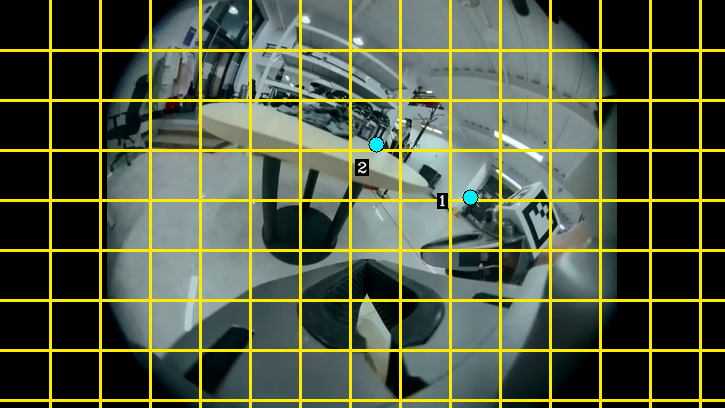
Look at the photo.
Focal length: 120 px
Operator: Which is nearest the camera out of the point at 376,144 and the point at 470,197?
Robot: the point at 376,144
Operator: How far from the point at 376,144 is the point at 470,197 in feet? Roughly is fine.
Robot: approx. 18ft
